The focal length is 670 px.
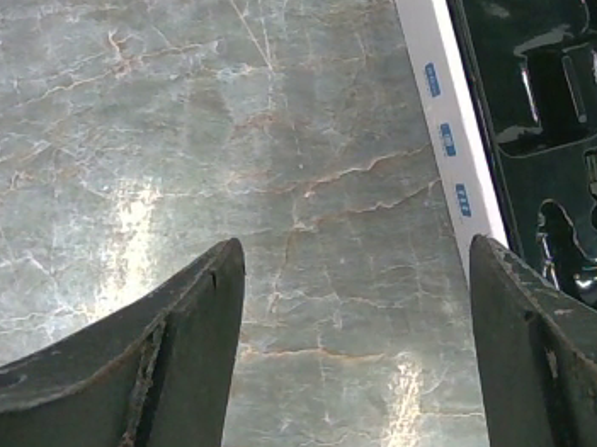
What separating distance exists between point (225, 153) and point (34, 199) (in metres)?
0.09

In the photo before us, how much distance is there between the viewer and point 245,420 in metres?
0.34

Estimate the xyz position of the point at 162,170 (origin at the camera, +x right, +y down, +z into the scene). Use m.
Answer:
(-0.065, -0.026, 0.326)

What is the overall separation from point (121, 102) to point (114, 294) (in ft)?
0.30

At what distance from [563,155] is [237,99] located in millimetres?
157

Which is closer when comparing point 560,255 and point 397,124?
point 560,255

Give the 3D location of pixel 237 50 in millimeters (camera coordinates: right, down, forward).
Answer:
(-30, -85, 327)

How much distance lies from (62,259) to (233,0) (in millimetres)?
148

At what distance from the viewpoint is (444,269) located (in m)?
0.34

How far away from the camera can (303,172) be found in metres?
0.33

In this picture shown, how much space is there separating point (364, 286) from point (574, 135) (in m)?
0.13

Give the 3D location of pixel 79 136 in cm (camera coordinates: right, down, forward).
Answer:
(-10.3, -4.1, 32.2)

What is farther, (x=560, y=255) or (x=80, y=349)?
(x=560, y=255)

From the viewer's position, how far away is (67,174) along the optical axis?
32.3cm

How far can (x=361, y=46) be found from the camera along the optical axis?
332 mm

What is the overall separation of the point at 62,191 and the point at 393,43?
6.95 inches

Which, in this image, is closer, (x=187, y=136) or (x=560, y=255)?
(x=560, y=255)

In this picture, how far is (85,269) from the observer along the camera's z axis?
0.33 metres

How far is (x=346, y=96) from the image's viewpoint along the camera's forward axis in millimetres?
332

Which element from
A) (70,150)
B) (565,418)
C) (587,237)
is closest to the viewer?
(565,418)

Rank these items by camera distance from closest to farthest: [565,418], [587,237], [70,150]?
[565,418] → [587,237] → [70,150]

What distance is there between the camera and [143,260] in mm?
327

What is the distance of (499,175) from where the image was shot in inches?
11.16
